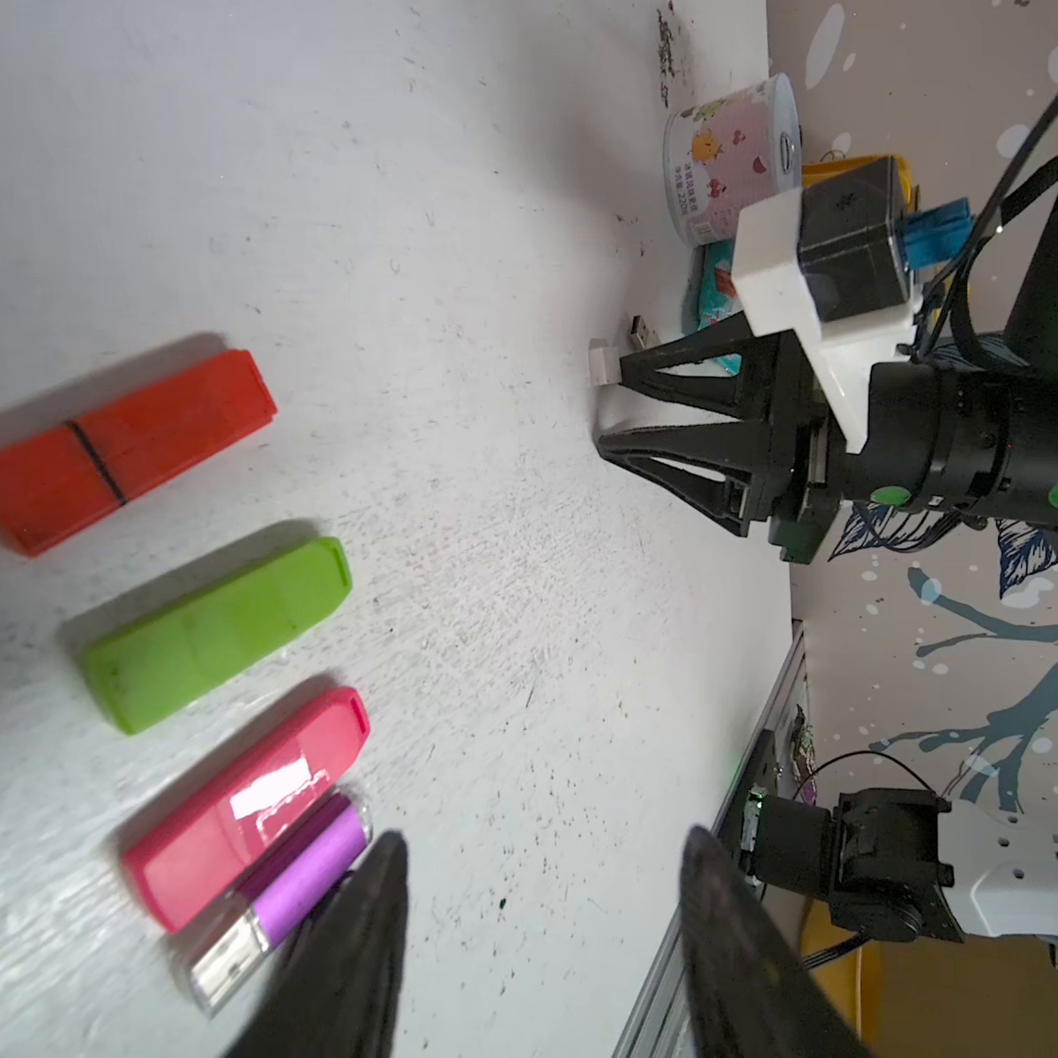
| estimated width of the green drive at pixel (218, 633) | 2.0 cm |
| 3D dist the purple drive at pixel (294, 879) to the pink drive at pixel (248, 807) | 2.5 cm |
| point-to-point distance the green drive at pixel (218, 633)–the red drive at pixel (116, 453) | 3.9 cm |
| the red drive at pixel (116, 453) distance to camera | 11.0 cm |
